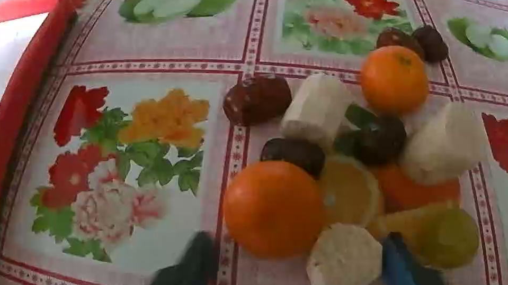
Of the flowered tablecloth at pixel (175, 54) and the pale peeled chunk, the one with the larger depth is the flowered tablecloth.
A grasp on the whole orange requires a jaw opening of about 0.035 metres.
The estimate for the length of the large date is 0.031 metres.
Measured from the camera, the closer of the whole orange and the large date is the whole orange.
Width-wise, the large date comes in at 0.021 metres.
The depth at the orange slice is 0.140 metres.
